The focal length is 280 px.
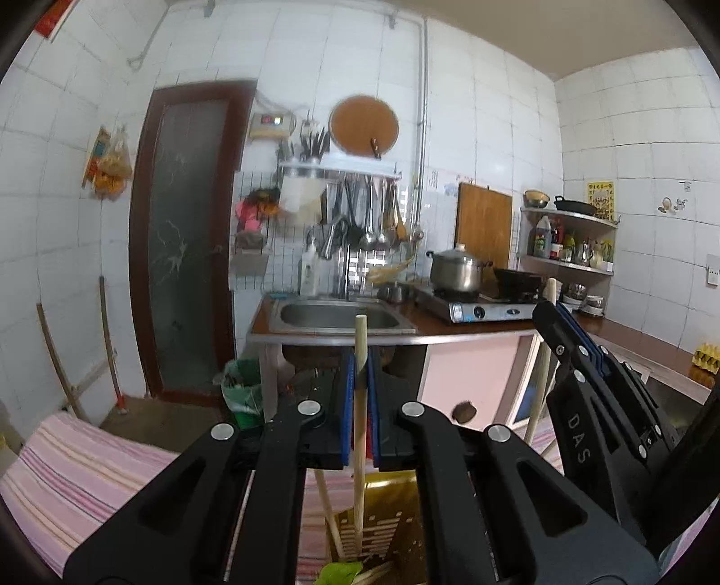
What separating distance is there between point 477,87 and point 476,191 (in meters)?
0.77

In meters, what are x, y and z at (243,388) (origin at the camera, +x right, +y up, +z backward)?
(-0.492, -0.426, -1.051)

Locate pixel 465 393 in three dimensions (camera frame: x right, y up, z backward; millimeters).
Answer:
(478, -475, -1123)

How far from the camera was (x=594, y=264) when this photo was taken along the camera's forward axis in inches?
51.03

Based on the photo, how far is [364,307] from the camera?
1248 millimetres

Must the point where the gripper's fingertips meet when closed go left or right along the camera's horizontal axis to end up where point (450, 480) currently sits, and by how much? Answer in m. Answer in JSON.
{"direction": "right", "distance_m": 0.022}

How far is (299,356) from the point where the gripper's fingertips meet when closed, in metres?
0.88

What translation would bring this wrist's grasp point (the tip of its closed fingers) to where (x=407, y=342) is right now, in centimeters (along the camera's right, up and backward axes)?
(16.2, -15.0, -78.6)

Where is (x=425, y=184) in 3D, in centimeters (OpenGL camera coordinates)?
(35.7, 56.0, -141.8)

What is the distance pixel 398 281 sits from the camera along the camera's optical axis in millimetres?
1435

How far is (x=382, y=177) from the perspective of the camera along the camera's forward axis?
4.343ft

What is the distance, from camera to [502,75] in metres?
1.40

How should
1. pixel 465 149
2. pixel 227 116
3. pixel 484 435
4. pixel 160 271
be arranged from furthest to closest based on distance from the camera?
pixel 465 149 > pixel 160 271 > pixel 227 116 > pixel 484 435

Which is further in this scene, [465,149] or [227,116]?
[465,149]

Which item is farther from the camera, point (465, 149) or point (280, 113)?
point (465, 149)

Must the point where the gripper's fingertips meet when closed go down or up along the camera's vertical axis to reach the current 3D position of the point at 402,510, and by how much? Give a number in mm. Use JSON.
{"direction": "down", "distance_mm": 141}

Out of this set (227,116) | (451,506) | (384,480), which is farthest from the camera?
(227,116)

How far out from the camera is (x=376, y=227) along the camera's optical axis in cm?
132.4

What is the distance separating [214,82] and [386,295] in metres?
1.52

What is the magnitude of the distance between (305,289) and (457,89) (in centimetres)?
153.9

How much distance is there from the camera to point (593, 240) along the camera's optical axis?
135.8 cm

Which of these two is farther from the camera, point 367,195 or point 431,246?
point 431,246

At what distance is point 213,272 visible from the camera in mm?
1288

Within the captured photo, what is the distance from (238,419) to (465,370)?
3.326 feet

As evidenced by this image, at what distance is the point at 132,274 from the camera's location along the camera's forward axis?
116.9 cm

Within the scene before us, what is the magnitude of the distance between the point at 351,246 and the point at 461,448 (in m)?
1.24

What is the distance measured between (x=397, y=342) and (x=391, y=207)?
0.73 m
